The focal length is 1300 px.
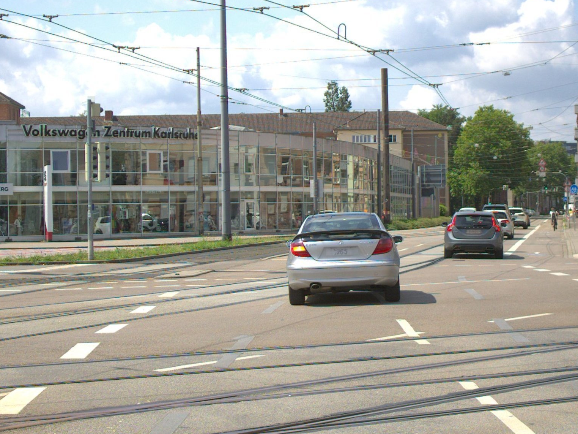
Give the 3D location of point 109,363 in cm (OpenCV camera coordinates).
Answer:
(-172, 139, 1243)

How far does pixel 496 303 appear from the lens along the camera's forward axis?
62.3 feet

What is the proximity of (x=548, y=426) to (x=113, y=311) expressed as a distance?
11322 mm

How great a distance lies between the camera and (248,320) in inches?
655

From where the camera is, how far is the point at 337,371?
456 inches

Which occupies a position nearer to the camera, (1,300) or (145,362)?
(145,362)

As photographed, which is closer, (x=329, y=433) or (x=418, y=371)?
(x=329, y=433)

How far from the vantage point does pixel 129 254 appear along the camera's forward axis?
38.7 m

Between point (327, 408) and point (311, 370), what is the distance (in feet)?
7.52

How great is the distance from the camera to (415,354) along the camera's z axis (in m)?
13.1

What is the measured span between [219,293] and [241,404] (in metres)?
13.2

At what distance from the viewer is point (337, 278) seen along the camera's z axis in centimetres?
1868

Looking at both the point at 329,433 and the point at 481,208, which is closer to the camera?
the point at 329,433

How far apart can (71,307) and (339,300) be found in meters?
4.16

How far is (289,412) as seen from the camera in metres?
9.24

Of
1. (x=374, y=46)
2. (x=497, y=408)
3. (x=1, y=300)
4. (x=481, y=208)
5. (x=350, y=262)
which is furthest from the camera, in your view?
(x=481, y=208)

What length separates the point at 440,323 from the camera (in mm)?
16086

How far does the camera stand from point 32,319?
17809 mm

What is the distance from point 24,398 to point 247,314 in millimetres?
7809

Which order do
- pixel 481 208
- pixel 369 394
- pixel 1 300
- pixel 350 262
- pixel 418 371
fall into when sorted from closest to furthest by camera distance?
pixel 369 394
pixel 418 371
pixel 350 262
pixel 1 300
pixel 481 208

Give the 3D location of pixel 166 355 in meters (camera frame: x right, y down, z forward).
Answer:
(-1.26, 1.40, 13.33)

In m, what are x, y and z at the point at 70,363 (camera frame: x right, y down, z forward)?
(-2.10, 1.40, 12.45)

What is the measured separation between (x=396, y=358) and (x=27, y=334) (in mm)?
5214
